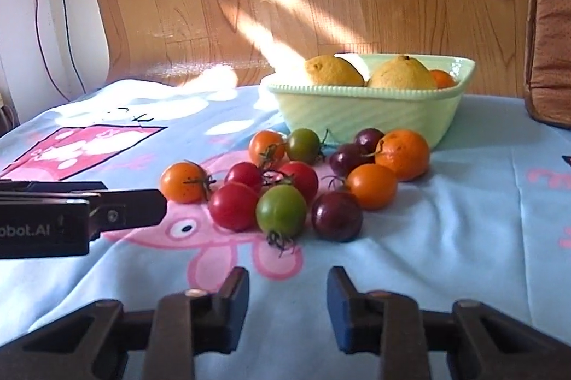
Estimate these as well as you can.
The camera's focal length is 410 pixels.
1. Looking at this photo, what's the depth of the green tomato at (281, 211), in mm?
~225 mm
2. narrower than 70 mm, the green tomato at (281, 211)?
yes
